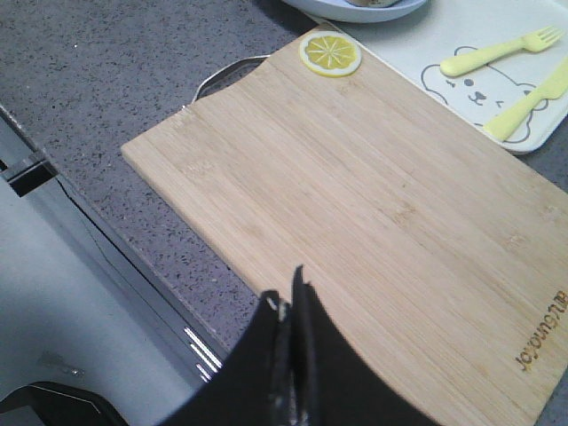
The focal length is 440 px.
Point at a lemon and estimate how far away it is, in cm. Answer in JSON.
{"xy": [330, 53], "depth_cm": 40.8}
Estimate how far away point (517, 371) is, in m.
0.281
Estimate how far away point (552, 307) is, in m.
0.306
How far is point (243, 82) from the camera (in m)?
0.385
